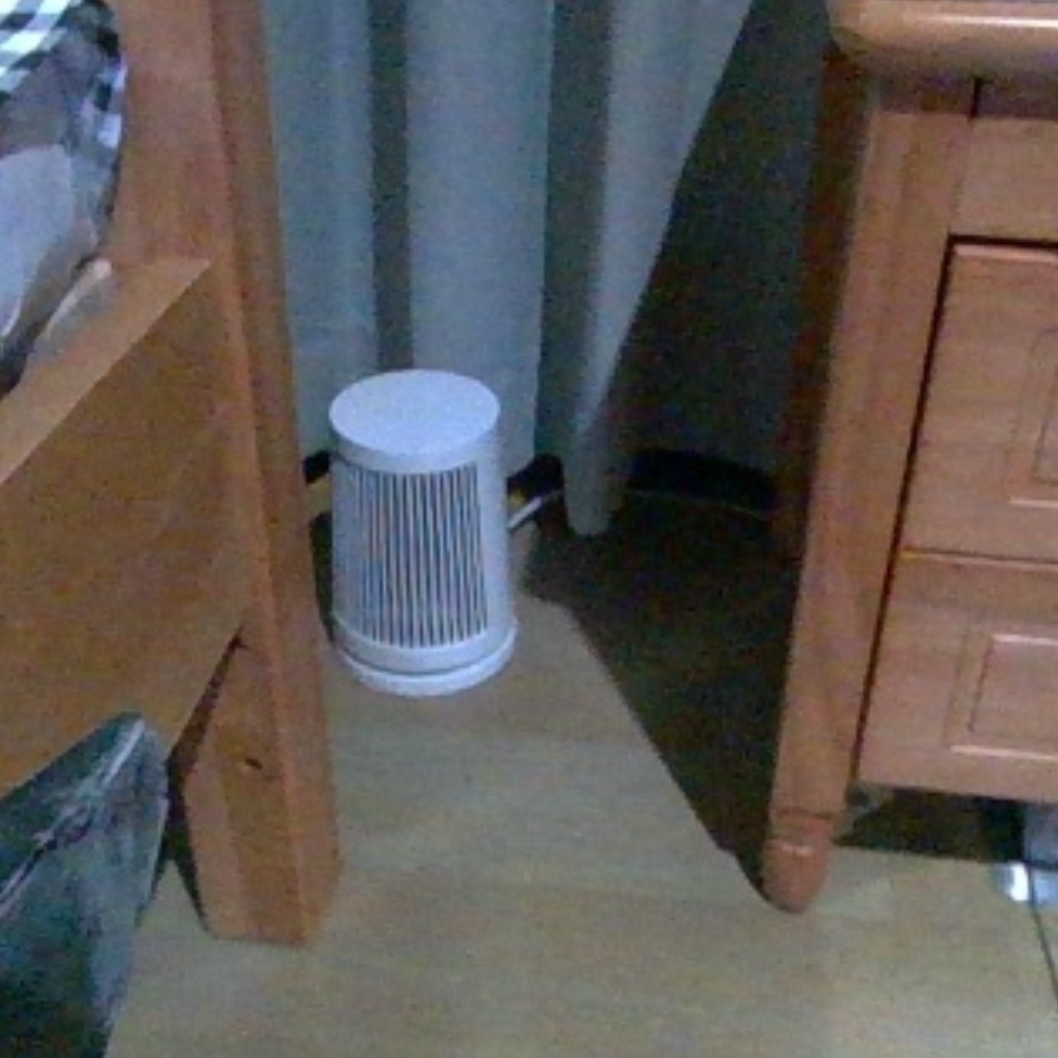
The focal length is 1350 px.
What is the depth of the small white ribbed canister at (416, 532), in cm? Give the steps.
Physical size ~ 11.4 cm
Edge pixels: (330, 532), (505, 532)
Apparent size = 505 - 330 = 175 px
Depth = focal length * physical size / apparent size = 1350 * 11.4 / 175 = 87.9 cm
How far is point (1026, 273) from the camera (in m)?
0.489
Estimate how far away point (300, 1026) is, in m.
0.684
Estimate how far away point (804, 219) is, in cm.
91.9
